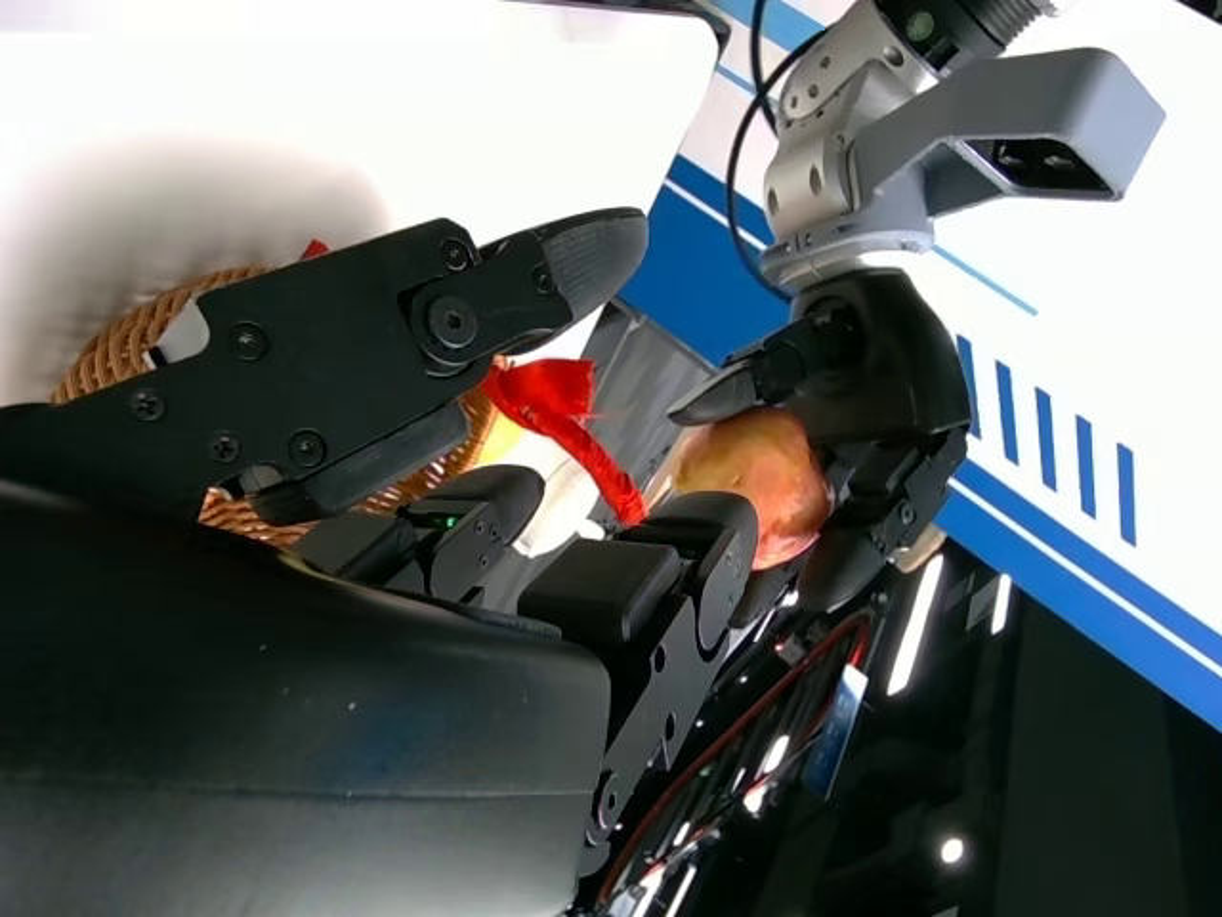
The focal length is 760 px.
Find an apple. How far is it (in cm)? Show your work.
Pixel: (757, 457)
Edge pixels: (708, 427), (816, 535)
Size in pixels = √((816 - 708)² + (535 - 427)²) = 153 px
Actual size ≈ 6.6 cm
Depth = focal length · actual size / size in pixels = 760 · 6.6 / 153 = 32.8 cm
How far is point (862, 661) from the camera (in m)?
4.36
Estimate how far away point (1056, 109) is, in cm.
23.2
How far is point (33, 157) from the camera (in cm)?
20.7
